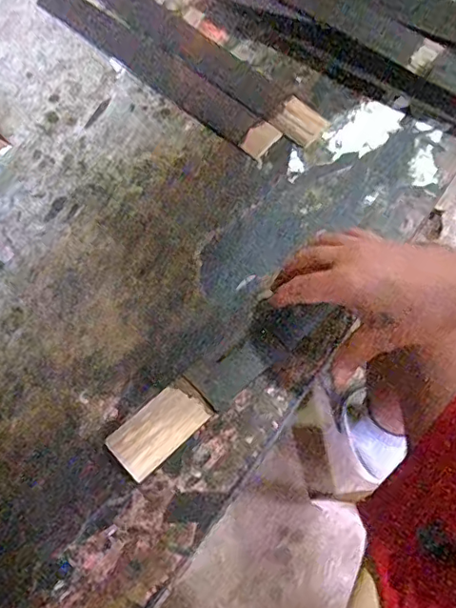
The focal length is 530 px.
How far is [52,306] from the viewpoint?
473mm

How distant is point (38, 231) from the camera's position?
0.505 metres

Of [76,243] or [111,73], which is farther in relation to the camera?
[111,73]

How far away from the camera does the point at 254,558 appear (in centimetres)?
86.0

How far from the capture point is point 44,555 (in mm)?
387

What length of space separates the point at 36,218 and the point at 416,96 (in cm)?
39.8

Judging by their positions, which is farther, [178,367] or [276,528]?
[276,528]

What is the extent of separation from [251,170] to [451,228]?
2.180ft

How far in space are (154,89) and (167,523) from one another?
1.416ft

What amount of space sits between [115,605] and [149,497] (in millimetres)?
74

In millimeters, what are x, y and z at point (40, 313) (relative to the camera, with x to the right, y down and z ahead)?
(-166, 8, 470)

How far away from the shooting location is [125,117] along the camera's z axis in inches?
22.01

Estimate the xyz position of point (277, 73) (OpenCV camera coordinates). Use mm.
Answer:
(53, -246, 573)

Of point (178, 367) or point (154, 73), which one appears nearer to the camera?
point (178, 367)

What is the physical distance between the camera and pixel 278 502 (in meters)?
0.914

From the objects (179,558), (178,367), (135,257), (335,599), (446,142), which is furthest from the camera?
(335,599)

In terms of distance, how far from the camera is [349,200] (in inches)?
20.18

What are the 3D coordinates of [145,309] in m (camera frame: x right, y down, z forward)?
(-0.073, 0.005, 0.472)

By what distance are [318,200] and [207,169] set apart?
115 millimetres

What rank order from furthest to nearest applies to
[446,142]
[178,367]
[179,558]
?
[446,142], [178,367], [179,558]

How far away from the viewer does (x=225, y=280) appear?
48.4 centimetres

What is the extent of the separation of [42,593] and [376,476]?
2.074 feet

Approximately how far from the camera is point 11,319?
0.468 meters
